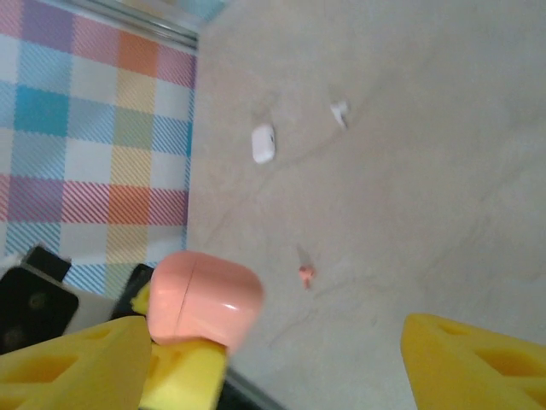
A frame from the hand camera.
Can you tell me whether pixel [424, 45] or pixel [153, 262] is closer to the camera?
pixel [424, 45]
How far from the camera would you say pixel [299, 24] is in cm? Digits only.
49.8
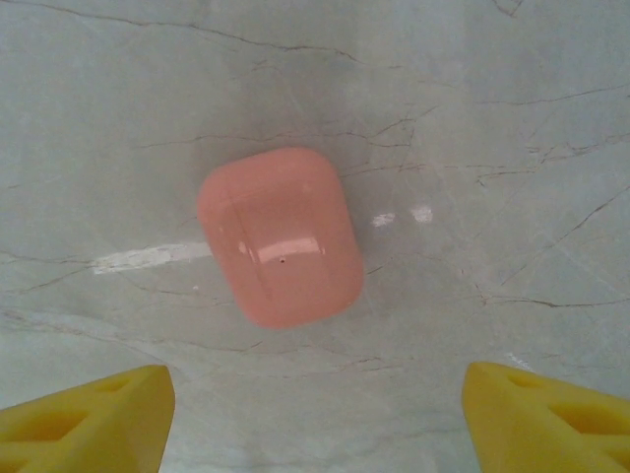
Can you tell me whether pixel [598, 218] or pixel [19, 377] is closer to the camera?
pixel [598, 218]
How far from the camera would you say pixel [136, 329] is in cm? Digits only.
15.4
